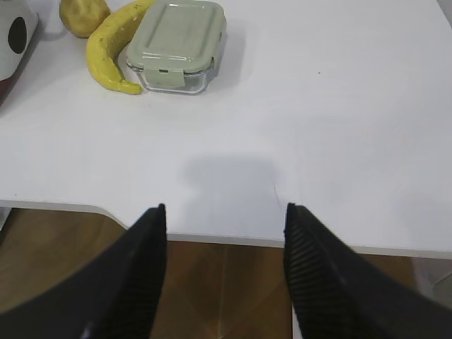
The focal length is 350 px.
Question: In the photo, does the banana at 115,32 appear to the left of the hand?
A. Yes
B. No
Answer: A. Yes

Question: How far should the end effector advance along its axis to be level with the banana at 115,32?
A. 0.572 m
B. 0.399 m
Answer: B. 0.399 m

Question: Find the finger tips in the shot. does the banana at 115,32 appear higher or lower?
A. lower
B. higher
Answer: B. higher

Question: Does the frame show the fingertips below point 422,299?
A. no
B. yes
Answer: A. no

